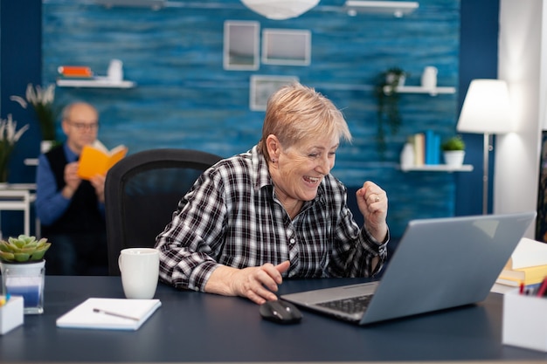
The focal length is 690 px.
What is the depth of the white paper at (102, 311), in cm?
125.1
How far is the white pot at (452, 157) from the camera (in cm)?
514.1
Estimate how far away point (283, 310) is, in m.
1.249
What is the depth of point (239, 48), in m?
5.223
